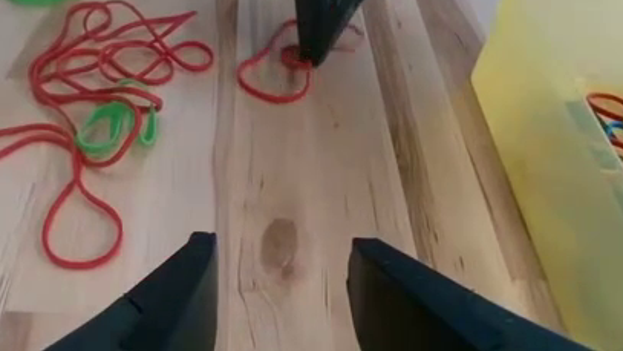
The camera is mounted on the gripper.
**Question:** Based on this wrist cam shot, is the translucent yellow bin at pixel (588, 34) left of where the TCP is now?
**Answer:** no

**Question:** How much farther forward along the tool axis is the translucent yellow bin at pixel (588, 34) than the fingertips? Round it. Say it as you would aloud.
**Answer:** twenty-two centimetres

